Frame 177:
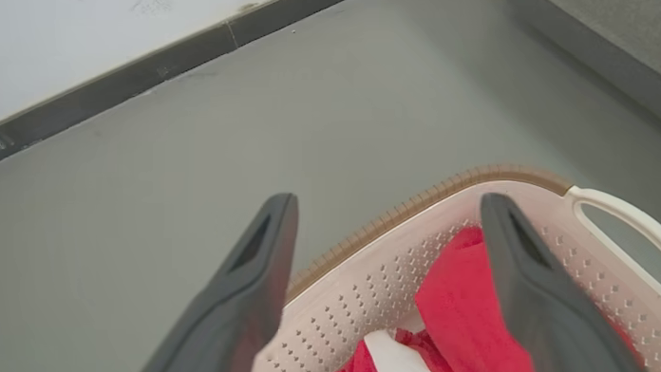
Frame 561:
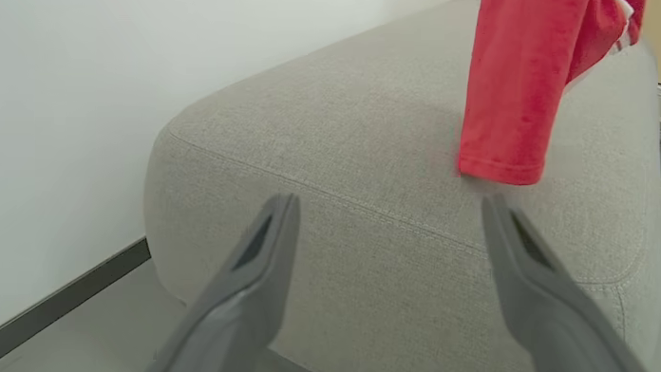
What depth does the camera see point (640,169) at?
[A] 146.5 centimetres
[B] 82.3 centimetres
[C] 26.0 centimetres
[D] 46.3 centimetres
[D] 46.3 centimetres
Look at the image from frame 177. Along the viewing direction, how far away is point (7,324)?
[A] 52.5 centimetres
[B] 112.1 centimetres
[A] 52.5 centimetres
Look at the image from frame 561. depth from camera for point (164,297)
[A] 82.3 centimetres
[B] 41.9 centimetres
[A] 82.3 centimetres
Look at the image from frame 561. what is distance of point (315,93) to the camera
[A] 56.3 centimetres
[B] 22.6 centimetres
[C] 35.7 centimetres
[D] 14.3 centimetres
[A] 56.3 centimetres
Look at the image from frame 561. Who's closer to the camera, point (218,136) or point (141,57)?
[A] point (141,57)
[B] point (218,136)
[B] point (218,136)
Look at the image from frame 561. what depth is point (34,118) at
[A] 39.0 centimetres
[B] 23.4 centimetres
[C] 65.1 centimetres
[C] 65.1 centimetres
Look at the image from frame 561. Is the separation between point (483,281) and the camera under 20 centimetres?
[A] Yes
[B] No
[B] No
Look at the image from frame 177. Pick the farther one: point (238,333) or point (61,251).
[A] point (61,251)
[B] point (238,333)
[A] point (61,251)
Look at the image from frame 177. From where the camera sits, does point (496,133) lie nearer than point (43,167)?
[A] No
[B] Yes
[B] Yes
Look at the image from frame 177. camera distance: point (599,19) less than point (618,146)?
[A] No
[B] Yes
[B] Yes
